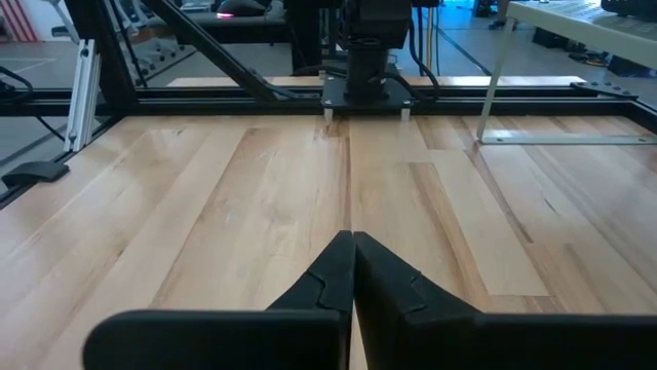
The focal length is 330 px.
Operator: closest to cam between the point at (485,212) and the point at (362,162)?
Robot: point at (485,212)
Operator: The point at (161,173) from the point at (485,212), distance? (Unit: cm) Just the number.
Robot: 33.3
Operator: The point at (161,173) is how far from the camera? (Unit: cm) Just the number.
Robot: 36.4
